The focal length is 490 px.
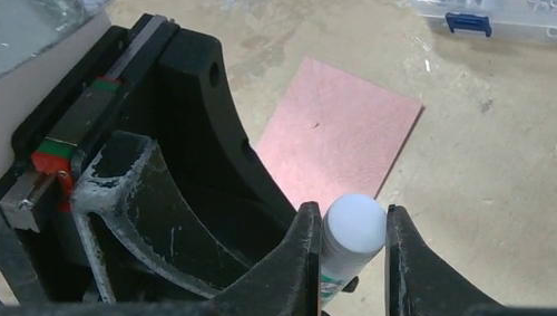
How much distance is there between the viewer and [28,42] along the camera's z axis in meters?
0.079

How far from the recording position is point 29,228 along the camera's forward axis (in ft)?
0.382

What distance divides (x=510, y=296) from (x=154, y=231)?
239 mm

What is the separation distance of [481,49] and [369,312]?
196mm

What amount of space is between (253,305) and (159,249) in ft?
0.150

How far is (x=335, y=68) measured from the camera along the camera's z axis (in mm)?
374

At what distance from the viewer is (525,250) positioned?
0.909 ft

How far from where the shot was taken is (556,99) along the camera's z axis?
286mm

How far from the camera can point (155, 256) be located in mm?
125

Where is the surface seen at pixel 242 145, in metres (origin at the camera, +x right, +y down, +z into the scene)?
(-0.012, -0.004, 0.170)

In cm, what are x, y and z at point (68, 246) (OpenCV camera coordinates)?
(-5.2, 2.2, 13.2)

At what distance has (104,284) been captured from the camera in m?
0.130

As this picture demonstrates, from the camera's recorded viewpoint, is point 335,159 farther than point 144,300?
Yes

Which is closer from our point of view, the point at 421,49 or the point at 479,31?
the point at 479,31

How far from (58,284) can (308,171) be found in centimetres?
24.3

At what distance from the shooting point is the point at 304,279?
10.2 centimetres

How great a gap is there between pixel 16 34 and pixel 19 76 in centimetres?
3.6

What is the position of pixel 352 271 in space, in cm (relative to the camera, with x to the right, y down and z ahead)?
(2.3, 3.6, 15.0)

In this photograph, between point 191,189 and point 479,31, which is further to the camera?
point 479,31

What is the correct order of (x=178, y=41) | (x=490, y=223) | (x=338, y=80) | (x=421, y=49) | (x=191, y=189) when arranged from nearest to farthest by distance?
(x=178, y=41), (x=191, y=189), (x=490, y=223), (x=421, y=49), (x=338, y=80)

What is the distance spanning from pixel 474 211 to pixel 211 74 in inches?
8.44

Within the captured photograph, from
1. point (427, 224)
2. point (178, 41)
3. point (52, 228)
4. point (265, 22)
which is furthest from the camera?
point (265, 22)

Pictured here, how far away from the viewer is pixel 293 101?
0.387 m
